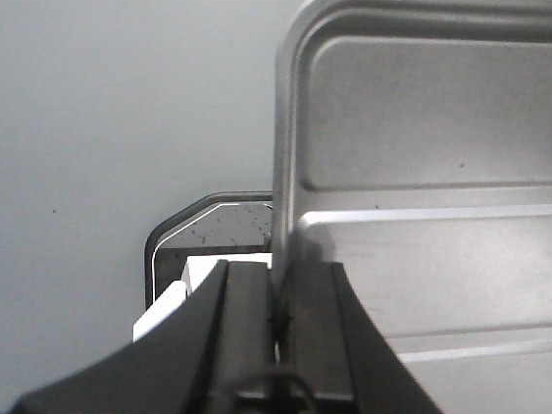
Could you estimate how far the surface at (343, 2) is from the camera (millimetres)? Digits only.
118
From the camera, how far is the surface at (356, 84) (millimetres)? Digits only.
123
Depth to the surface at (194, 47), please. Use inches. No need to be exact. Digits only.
35
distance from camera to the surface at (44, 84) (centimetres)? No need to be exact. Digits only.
86
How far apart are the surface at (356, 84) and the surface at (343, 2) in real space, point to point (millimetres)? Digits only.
20
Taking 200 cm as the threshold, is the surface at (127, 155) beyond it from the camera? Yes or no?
No
